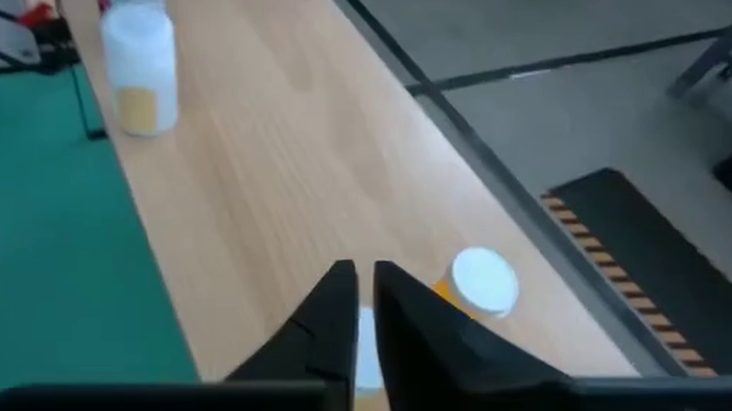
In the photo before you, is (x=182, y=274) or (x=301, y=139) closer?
(x=182, y=274)

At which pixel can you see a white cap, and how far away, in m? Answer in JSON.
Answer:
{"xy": [477, 281], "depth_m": 0.175}

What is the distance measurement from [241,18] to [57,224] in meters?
0.216

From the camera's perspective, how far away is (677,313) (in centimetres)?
167.5

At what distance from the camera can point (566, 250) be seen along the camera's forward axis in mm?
1717

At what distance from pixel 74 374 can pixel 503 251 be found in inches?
11.20

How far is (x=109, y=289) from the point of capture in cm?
33.5

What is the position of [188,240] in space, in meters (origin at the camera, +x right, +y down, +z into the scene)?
(-0.085, 0.017, 0.220)

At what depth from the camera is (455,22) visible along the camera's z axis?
249.1cm

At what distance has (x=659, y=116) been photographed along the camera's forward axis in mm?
2476

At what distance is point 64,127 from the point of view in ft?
1.321

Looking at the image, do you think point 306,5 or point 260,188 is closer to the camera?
point 260,188

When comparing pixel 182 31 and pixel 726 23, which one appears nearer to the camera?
pixel 182 31

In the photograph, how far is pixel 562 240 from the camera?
174.3cm

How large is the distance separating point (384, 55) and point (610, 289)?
4.277 ft

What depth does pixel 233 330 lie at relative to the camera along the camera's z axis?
201 millimetres

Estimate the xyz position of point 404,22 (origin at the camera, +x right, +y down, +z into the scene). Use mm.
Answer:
(189, -911, 2362)

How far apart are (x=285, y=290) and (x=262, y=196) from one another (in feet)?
0.184
